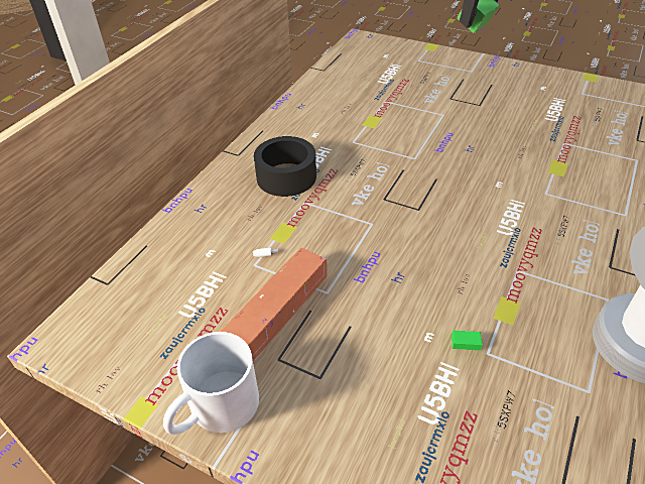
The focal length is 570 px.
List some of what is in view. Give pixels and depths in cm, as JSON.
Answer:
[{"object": "mug", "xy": [214, 374], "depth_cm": 68.2}, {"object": "box", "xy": [278, 300], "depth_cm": 71.9}, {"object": "block", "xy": [467, 340], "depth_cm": 70.0}]

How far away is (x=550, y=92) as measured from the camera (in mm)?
1133

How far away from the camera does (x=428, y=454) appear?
2.010 ft

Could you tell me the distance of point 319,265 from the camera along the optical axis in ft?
2.499

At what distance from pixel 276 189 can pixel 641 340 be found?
1.789 ft

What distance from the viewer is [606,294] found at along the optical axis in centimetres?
76.5

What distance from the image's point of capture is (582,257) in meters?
0.814

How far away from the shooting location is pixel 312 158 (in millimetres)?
914

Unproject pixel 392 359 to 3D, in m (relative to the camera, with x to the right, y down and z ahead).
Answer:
(0.086, 0.144, 0.698)

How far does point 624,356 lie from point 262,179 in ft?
1.847

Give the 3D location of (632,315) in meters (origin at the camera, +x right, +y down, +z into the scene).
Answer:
(0.357, 0.084, 0.664)

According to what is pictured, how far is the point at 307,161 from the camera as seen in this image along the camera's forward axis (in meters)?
0.909

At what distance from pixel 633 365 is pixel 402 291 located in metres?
0.282

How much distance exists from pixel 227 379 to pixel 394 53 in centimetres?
87.1

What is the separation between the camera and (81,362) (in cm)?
70.3
